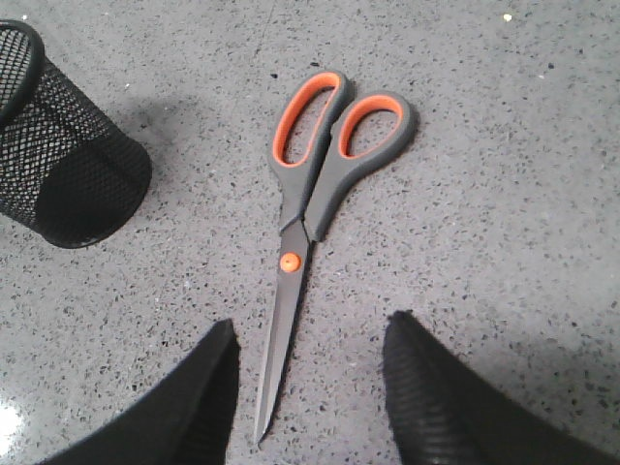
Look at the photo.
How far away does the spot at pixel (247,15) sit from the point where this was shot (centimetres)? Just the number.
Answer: 34.7
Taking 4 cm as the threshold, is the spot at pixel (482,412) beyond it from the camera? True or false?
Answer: true
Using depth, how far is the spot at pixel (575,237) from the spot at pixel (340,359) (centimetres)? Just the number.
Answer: 11.6
